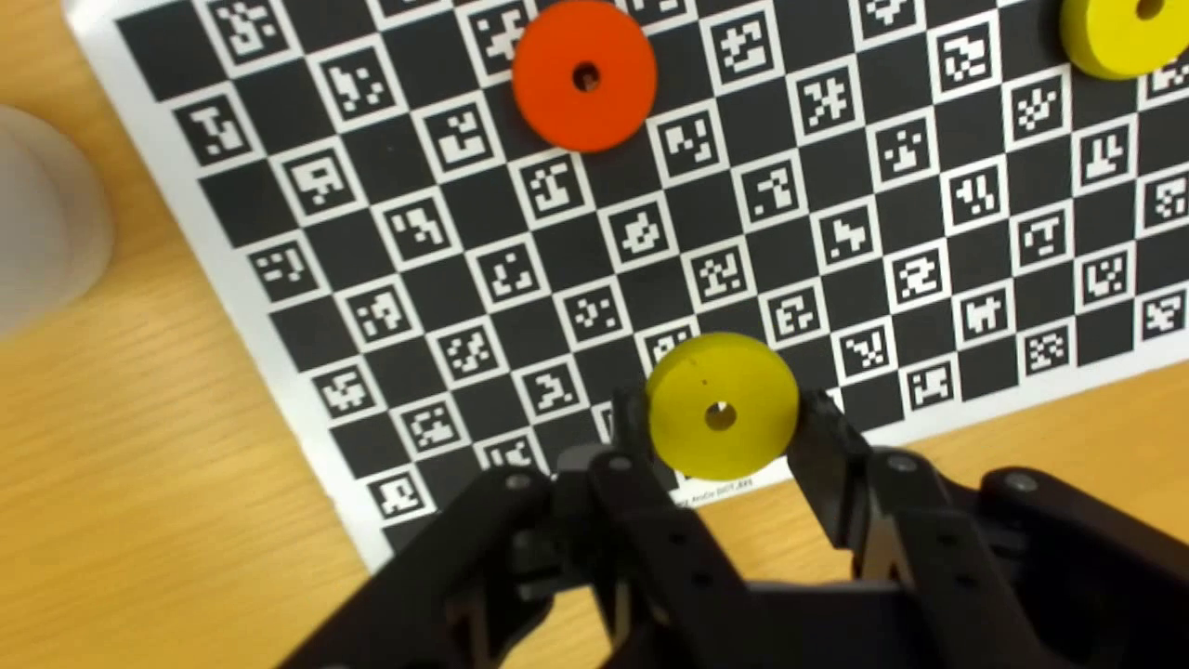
Would you be wrong to say the checkered board @ (889, 198) is in neither the centre nor the right of the picture? Answer in JSON. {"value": "yes"}
After turning this image 90 degrees to the right, is the checkered board @ (889, 198) in the top or bottom half? Answer in JSON. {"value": "bottom"}
